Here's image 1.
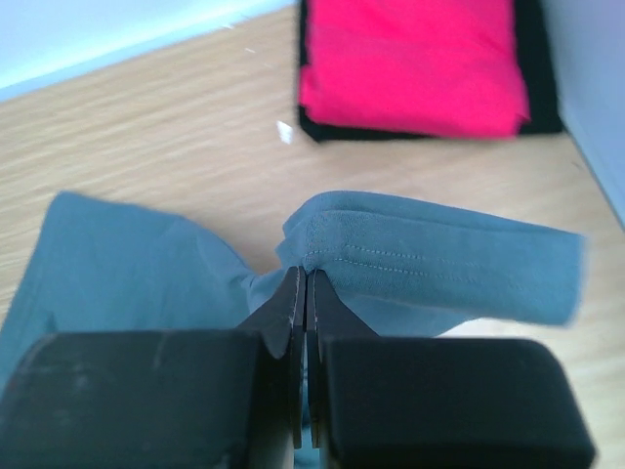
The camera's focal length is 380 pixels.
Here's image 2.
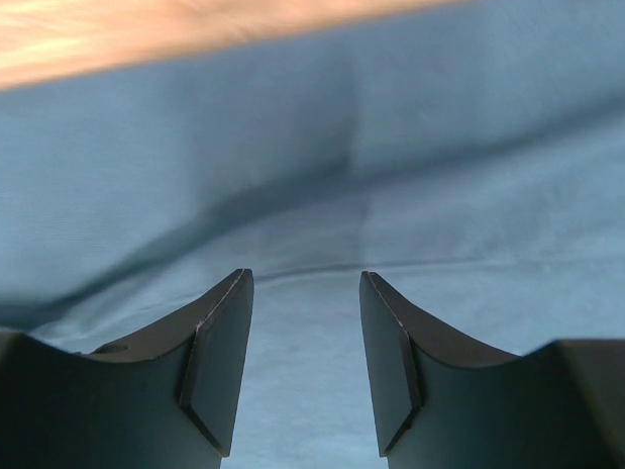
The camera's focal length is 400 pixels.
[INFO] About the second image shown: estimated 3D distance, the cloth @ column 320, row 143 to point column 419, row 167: 4.0 cm
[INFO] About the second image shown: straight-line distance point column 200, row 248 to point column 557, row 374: 15.8 cm
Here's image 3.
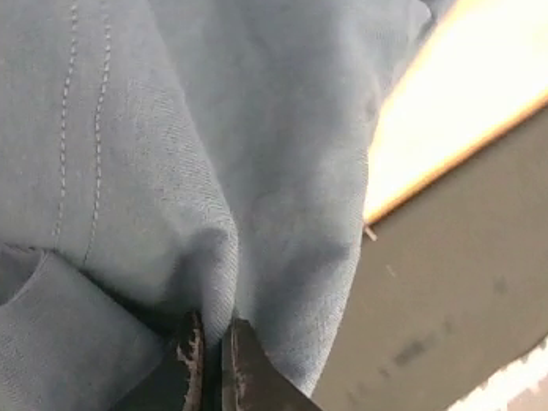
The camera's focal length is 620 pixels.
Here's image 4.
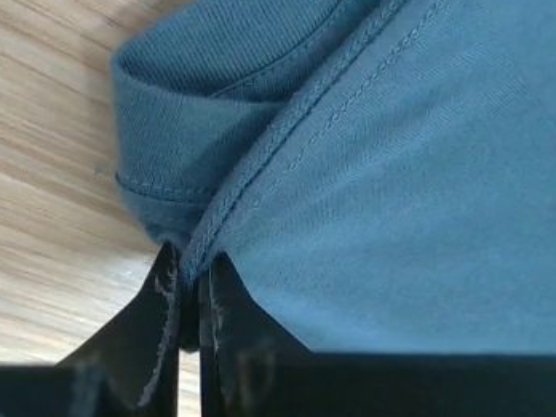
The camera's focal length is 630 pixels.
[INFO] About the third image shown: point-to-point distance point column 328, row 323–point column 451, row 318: 9.2 cm
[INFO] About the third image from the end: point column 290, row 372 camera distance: 19.9 cm
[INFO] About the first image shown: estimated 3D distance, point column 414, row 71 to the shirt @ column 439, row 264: 29.6 cm
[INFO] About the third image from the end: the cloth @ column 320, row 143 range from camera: 15.5 cm
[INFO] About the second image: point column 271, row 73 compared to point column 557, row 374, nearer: point column 557, row 374
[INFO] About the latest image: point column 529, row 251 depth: 20.0 cm
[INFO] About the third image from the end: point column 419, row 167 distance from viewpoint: 15.5 cm
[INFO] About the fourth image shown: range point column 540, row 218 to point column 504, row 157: 2.9 cm
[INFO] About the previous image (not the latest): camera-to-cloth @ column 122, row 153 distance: 13.6 cm
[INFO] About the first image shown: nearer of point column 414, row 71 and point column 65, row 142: point column 414, row 71
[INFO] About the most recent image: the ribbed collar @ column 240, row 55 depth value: 13.9 cm
